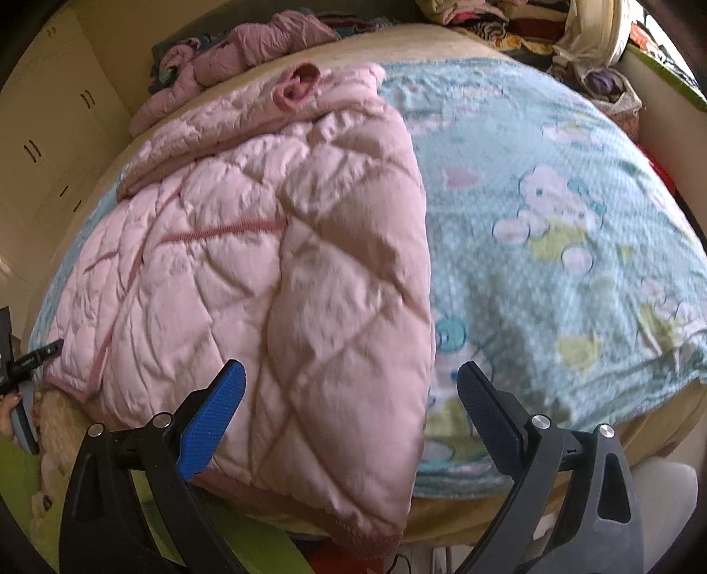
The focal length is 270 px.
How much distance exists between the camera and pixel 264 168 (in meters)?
0.22

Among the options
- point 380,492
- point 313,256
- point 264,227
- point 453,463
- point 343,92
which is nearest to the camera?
point 380,492

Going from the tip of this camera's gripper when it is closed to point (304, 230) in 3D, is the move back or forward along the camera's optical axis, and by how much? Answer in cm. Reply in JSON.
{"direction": "forward", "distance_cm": 4.3}

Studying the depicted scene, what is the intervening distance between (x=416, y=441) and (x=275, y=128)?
0.34 meters

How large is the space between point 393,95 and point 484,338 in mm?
379

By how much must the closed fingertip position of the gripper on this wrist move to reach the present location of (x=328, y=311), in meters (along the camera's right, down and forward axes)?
(-0.013, -0.026, 0.003)

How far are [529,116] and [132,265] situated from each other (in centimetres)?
50.3

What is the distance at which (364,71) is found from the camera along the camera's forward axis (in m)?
0.30

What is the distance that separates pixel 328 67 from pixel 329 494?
84.7 centimetres

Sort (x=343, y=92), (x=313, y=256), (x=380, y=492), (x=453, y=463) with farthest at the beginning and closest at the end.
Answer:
(x=343, y=92) > (x=313, y=256) > (x=453, y=463) > (x=380, y=492)

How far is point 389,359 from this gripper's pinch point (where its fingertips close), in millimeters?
23

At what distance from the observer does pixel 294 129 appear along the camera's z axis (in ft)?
0.88

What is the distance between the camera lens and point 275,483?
106 mm

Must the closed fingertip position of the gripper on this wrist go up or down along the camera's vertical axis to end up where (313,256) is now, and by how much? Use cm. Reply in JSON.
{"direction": "up", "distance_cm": 5.6}

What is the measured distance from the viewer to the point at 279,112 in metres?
0.26

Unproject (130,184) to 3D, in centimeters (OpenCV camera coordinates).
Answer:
(-38.5, -18.5, 32.7)

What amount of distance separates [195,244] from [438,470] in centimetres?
22.1

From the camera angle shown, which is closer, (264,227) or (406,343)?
(406,343)

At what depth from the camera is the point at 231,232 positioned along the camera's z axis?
18.1 cm

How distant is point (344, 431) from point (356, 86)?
0.36m

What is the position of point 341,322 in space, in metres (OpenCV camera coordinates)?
(-0.005, 0.015, 0.126)

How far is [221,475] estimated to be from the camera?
11.7cm

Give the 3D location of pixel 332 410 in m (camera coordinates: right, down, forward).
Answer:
(-0.008, 0.051, 0.108)

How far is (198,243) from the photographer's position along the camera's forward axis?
0.604 ft

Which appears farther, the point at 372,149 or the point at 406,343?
the point at 372,149

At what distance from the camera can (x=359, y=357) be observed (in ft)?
0.38

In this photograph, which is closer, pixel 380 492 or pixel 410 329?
pixel 380 492
